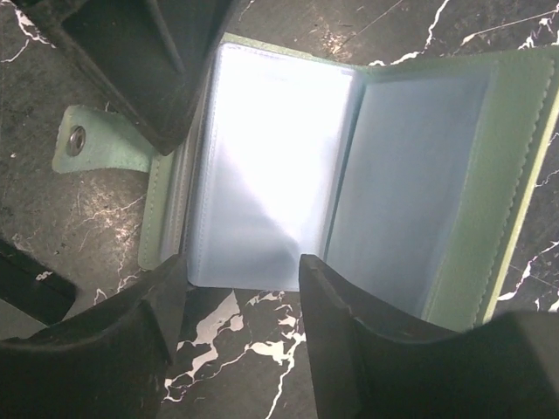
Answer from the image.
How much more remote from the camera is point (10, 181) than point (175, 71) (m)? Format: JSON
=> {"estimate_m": 0.032}
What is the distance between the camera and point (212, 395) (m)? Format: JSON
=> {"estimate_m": 0.185}
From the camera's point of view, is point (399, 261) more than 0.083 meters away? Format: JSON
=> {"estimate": true}
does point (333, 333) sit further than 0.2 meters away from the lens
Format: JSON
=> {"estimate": false}
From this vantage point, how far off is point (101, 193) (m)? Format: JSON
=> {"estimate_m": 0.155}
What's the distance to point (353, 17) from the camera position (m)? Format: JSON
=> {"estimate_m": 0.166}
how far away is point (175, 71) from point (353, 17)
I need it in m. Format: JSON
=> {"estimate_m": 0.091}
